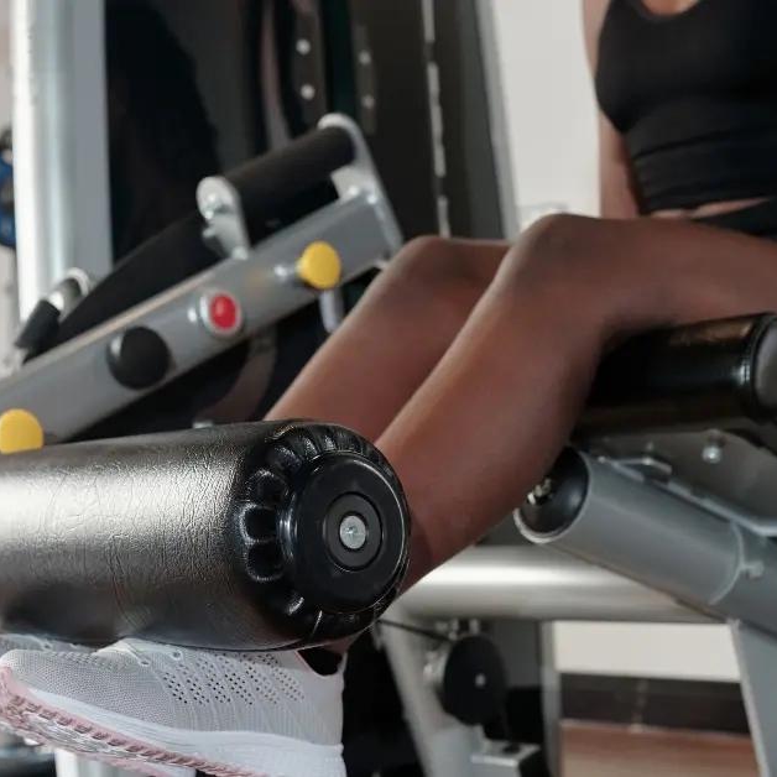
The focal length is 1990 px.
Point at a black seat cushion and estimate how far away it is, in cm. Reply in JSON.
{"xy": [718, 385], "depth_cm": 161.9}
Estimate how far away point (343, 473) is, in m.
1.36
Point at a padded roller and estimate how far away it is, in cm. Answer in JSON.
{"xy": [157, 538], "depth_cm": 138.2}
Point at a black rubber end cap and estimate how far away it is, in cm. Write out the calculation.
Pixel: (557, 496)
Edges: (532, 532), (582, 455)
Size in the image = sqrt((582 - 532)**2 + (532 - 455)**2) = 92 px
Real size ~ 8.6 cm
Depth = focal length * real size / size in the image = 1990 * 8.6 / 92 = 186.0 cm
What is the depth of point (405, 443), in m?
1.57
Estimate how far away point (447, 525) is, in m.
1.56
